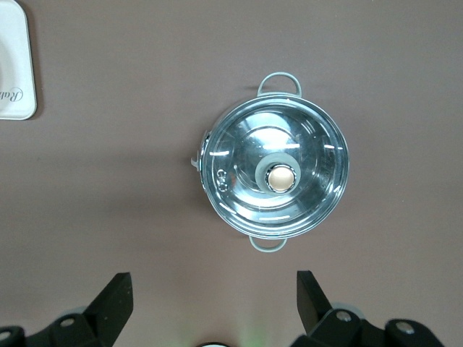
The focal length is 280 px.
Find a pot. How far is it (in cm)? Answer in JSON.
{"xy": [270, 163], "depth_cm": 41.6}
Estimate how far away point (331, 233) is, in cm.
62.4
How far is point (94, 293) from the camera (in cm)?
64.7
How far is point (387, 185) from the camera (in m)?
0.602
